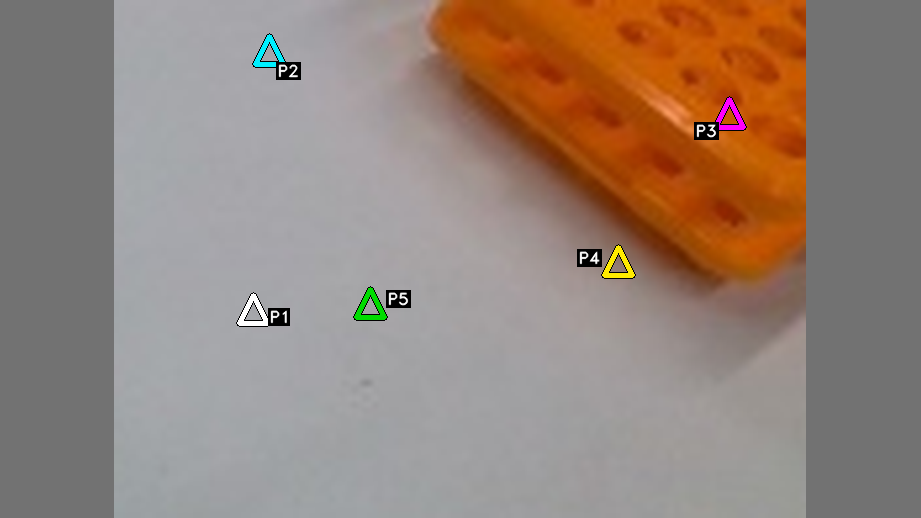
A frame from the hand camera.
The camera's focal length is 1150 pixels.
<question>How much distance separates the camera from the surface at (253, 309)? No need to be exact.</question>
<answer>about 272 mm</answer>
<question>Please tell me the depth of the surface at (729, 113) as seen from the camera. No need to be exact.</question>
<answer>about 302 mm</answer>
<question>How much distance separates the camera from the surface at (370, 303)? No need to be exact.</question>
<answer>about 285 mm</answer>
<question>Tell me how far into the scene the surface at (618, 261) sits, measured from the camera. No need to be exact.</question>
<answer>about 325 mm</answer>
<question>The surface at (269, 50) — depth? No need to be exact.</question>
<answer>about 340 mm</answer>
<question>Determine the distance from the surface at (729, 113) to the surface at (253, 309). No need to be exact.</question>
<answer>about 133 mm</answer>
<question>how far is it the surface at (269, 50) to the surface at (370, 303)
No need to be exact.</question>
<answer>about 99 mm</answer>
